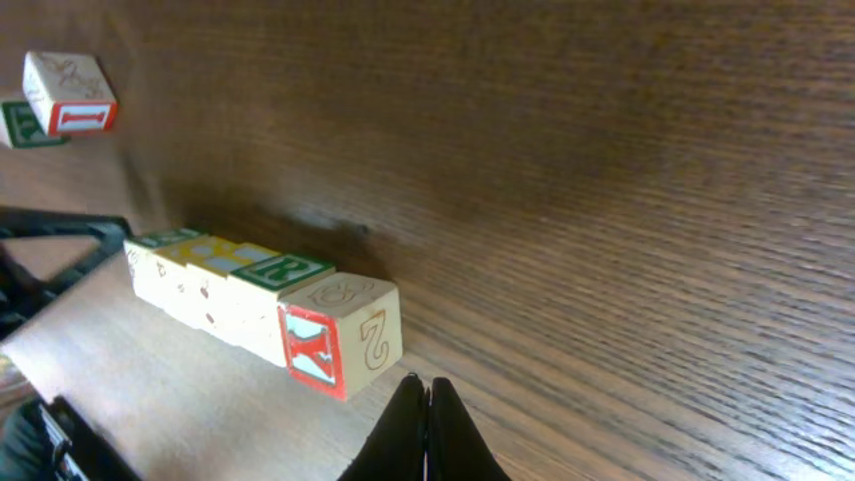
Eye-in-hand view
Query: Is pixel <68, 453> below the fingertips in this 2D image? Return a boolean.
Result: true
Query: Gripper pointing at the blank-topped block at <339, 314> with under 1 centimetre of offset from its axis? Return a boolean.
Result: false
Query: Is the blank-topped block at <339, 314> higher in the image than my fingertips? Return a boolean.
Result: true
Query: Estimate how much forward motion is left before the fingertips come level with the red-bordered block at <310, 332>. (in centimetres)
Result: ~4.2 centimetres
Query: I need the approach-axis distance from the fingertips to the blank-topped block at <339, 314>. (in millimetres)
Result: ~40 millimetres
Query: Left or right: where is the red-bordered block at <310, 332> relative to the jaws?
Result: left
